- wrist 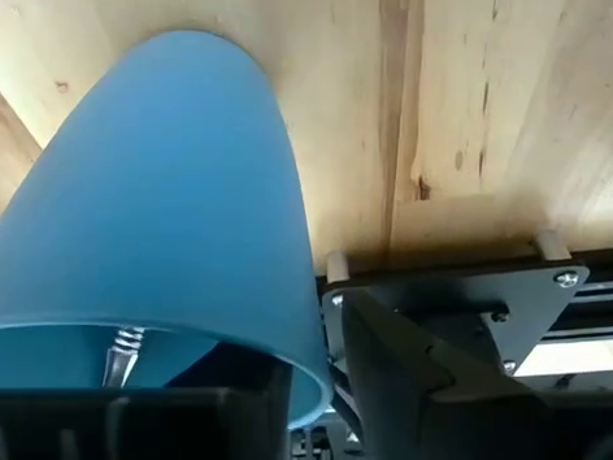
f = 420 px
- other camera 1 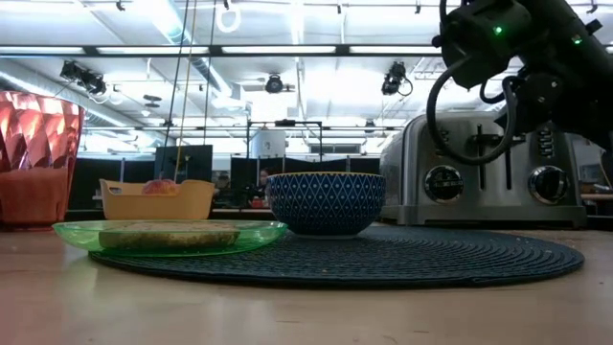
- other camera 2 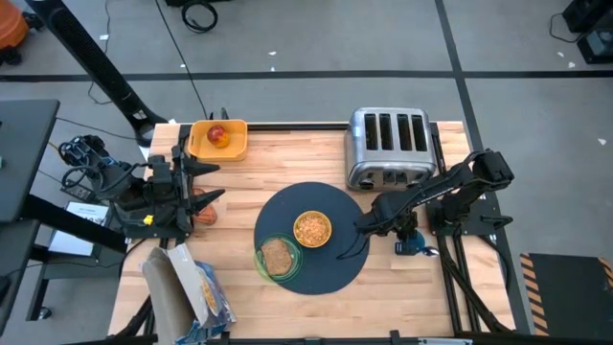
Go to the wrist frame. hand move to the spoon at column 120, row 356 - 5.6 centimeters to the left, 1.9 centimeters down and 0.1 centimeters forward
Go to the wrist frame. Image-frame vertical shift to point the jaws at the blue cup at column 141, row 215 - up
